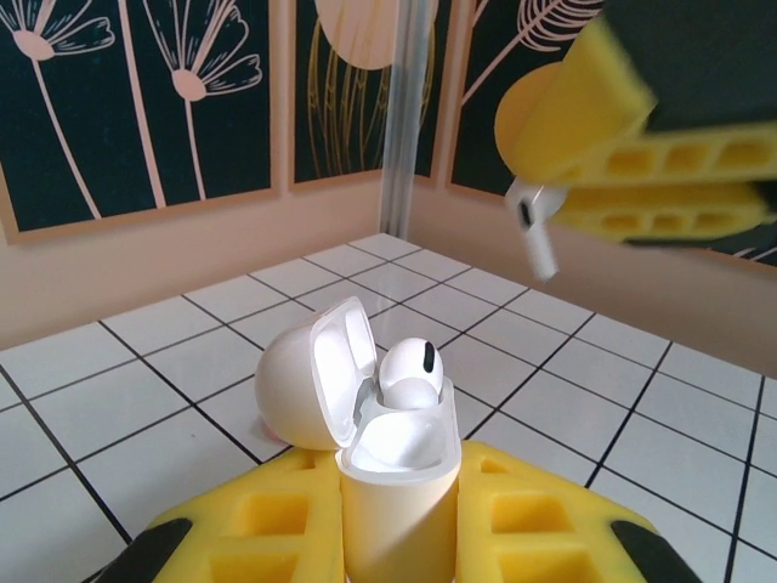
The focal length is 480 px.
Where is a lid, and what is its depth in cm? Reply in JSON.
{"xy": [313, 369], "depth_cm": 7.4}
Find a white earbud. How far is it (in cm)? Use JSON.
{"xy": [410, 367], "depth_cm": 10.5}
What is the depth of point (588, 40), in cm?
11.5
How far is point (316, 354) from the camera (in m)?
0.08
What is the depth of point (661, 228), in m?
0.14
